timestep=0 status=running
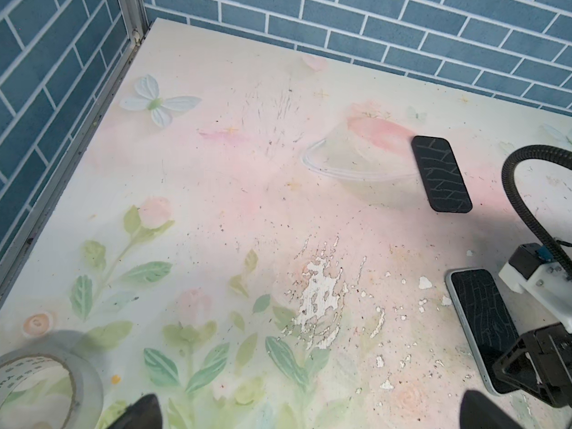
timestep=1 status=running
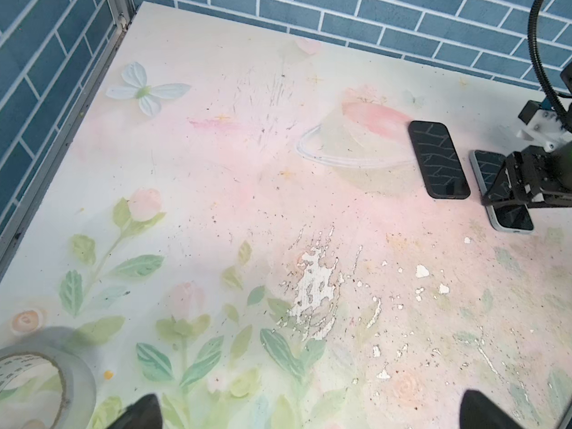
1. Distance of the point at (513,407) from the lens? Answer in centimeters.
32.8 centimeters
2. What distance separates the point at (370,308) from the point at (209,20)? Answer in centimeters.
57.5 centimeters
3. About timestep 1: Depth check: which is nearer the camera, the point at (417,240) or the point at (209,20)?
the point at (417,240)
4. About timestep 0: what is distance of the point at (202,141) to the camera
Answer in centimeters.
48.5 centimeters
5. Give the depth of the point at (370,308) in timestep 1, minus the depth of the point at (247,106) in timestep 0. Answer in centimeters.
-17.4 centimeters
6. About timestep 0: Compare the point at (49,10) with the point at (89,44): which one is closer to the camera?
the point at (49,10)
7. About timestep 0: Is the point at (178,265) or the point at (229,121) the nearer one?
the point at (178,265)
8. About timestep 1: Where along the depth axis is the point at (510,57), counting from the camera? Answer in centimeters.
62.4 centimeters
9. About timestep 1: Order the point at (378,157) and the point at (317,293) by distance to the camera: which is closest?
the point at (317,293)
